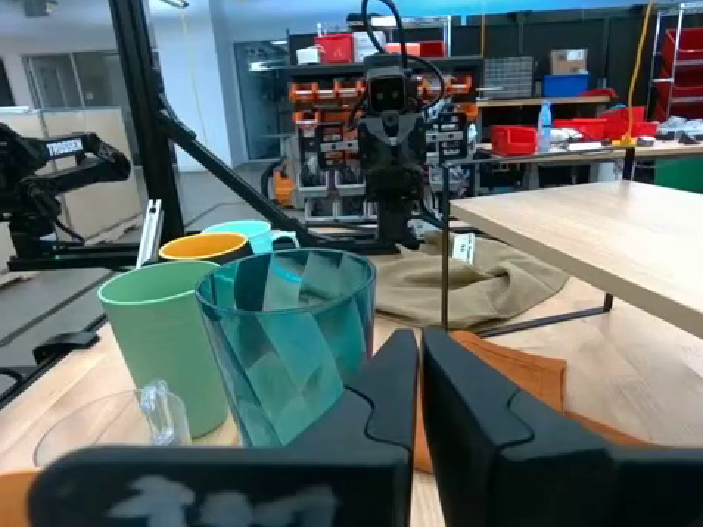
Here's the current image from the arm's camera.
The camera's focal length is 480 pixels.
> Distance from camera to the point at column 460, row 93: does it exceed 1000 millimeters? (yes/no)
yes
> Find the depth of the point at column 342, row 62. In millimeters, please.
about 2252 millimeters
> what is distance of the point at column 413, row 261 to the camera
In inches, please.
about 25.7 inches
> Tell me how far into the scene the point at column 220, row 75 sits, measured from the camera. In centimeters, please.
about 505.5 centimeters
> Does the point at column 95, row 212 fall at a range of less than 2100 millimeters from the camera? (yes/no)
no
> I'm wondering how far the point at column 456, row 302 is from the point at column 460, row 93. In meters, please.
about 1.833 meters
